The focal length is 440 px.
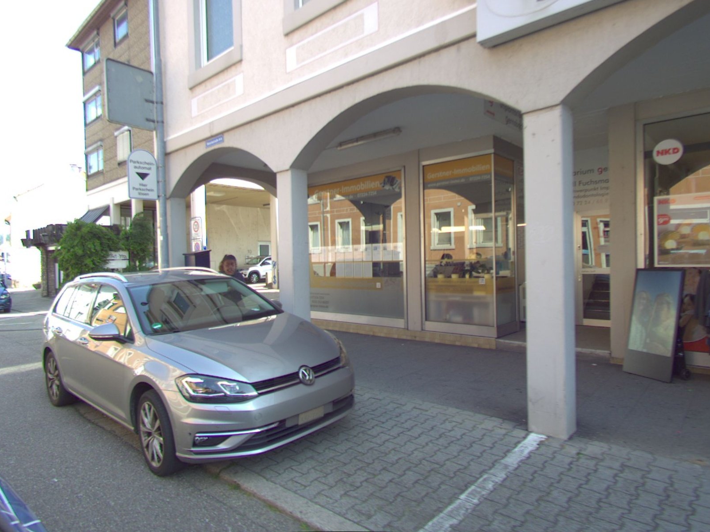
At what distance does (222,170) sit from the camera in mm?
8627

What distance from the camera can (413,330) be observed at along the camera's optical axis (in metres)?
8.05

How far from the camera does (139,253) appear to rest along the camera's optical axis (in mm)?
21494

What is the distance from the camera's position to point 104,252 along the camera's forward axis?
20527 mm

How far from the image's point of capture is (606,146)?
26.2 ft

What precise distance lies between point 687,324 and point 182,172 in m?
7.44

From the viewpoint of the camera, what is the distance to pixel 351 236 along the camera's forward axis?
1077cm

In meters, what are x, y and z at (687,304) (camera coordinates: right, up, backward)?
(3.62, -0.40, -4.90)

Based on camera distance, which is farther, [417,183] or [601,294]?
[601,294]

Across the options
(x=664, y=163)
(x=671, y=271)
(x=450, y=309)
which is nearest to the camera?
(x=671, y=271)

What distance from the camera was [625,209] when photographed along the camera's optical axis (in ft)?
25.5

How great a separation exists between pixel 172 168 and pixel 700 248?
7.78m

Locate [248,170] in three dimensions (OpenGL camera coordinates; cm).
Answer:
(-221, 194, -913)

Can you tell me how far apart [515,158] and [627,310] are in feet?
12.7

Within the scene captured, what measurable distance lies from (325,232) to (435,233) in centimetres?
1036

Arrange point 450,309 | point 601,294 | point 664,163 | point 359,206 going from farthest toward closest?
point 359,206 > point 601,294 > point 450,309 > point 664,163

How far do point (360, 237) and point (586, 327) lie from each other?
17.4 ft

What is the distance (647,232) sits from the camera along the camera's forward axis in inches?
435

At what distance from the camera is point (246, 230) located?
26495 millimetres

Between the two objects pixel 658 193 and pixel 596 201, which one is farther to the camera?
pixel 596 201

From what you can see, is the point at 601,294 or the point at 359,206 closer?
the point at 601,294

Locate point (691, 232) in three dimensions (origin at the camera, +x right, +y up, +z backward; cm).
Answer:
(403, 39, -538)

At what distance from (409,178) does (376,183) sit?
0.83m
